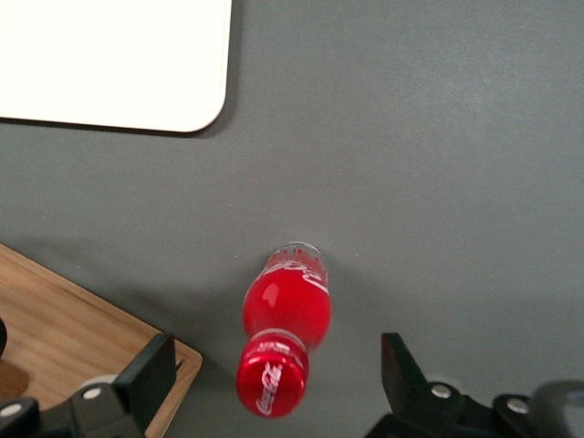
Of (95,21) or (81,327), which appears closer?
(81,327)

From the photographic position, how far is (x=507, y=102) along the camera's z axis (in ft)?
0.973

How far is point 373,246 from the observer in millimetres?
311

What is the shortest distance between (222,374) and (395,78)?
306 mm

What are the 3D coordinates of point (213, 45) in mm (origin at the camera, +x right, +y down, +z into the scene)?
(-70, -148, 296)

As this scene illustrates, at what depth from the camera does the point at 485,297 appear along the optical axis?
12.30 inches

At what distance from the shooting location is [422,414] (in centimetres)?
8.5

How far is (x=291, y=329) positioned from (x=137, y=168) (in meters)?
0.214

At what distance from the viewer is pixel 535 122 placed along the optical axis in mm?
298

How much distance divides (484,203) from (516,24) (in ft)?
0.498

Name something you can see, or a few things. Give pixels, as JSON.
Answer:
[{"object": "coke bottle", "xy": [286, 324]}]

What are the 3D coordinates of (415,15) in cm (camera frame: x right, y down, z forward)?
(10.0, -17.1, 29.2)

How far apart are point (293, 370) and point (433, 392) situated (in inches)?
2.58

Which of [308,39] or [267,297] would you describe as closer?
[267,297]

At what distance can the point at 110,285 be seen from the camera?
32.0 cm

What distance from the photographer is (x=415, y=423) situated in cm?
7.9

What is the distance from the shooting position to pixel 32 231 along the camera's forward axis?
12.45 inches
